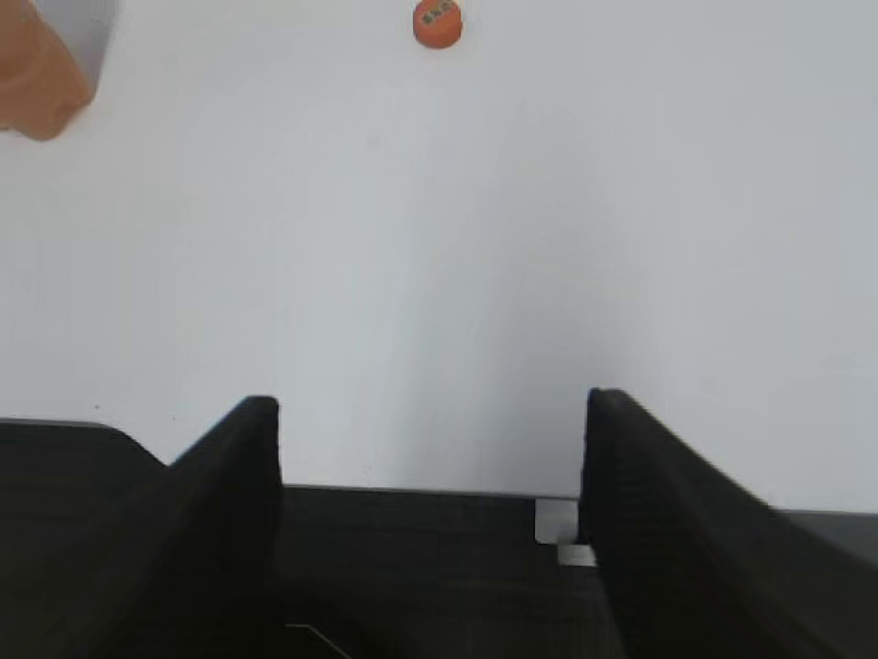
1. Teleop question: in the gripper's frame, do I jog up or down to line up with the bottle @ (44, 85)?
Up.
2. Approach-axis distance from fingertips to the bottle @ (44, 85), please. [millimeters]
257 mm.
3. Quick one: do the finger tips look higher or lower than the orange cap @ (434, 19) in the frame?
Lower.
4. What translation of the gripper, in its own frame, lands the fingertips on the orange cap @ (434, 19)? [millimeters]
5 mm to the right / 61 mm up / 317 mm forward.
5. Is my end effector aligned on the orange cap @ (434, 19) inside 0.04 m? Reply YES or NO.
NO.
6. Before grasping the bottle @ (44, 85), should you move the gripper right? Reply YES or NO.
NO.
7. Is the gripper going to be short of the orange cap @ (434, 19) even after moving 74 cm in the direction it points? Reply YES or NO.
NO.
